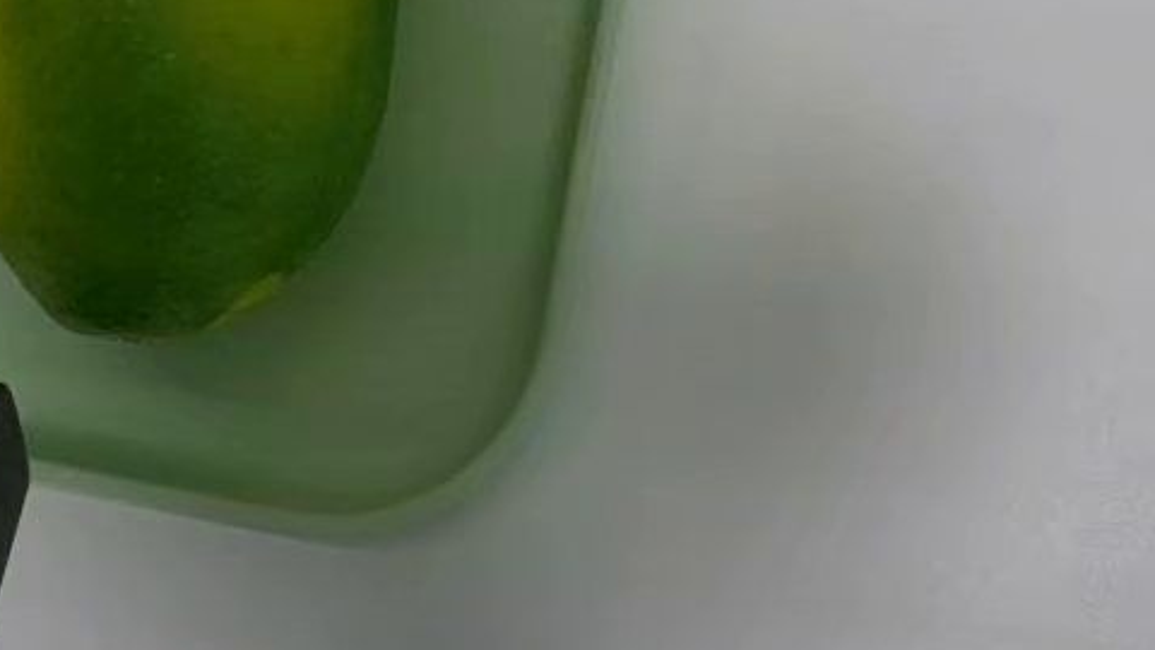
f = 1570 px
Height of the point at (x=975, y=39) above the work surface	0.0 in
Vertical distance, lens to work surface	9.4 in
